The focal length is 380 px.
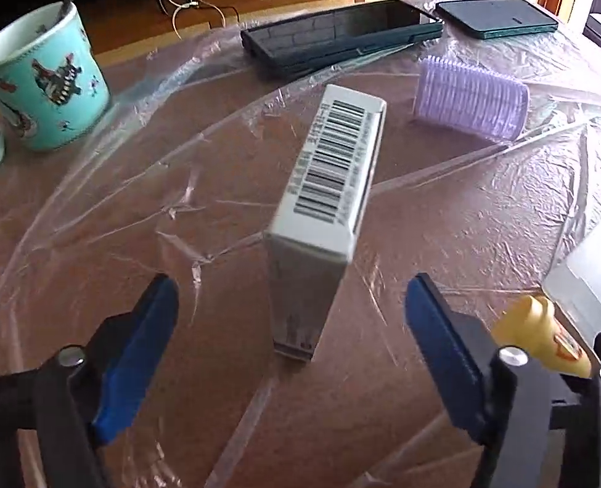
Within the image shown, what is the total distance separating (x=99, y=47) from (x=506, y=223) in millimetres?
1087

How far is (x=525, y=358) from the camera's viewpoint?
0.074 metres

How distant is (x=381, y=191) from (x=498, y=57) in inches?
7.52

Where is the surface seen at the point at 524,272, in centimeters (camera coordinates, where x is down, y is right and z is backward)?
(1.7, 10.9, -16.3)

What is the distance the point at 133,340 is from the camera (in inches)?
3.23

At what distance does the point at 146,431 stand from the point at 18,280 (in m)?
0.113

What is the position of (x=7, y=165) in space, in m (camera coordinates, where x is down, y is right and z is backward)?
(-0.050, -0.219, -0.216)

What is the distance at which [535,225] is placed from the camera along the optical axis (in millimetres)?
176

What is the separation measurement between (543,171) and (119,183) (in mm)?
254

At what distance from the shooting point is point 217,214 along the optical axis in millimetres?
188

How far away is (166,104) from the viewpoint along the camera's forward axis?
0.772ft

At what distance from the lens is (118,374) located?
0.237 feet

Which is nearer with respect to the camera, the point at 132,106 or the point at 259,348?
the point at 259,348

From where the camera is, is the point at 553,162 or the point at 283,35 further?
the point at 283,35

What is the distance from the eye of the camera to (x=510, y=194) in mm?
187

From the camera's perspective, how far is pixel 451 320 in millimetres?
89

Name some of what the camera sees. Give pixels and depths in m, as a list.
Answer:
- plastic-covered bench (448, 218): 0.181 m
- small white carton (325, 187): 0.077 m
